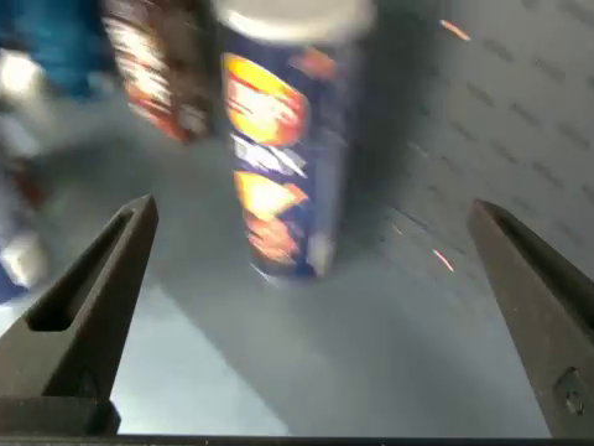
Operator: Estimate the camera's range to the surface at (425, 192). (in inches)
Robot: 11.8 inches
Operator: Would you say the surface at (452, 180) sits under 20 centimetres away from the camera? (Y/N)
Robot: N
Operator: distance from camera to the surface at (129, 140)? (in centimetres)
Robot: 46.2 centimetres
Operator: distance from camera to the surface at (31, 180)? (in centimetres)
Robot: 40.6 centimetres
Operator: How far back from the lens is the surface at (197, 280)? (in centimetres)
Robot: 34.8 centimetres
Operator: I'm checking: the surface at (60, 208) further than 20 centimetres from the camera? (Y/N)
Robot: Y
